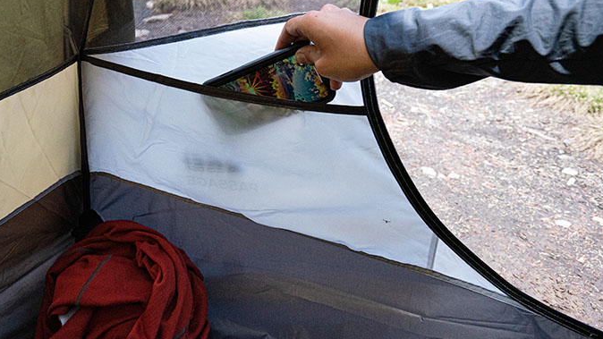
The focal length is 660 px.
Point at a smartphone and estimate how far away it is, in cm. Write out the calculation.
Location: (277, 78)
Edge pixels: (204, 81), (329, 81)
Apparent span = 329 - 204 = 125 px
True span ≈ 13.0 cm
Distance = focal length · true span / apparent span = 660 · 13.0 / 125 = 68.6 cm
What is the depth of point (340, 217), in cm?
72.2
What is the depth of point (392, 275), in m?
0.715
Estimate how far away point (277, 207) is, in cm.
74.3
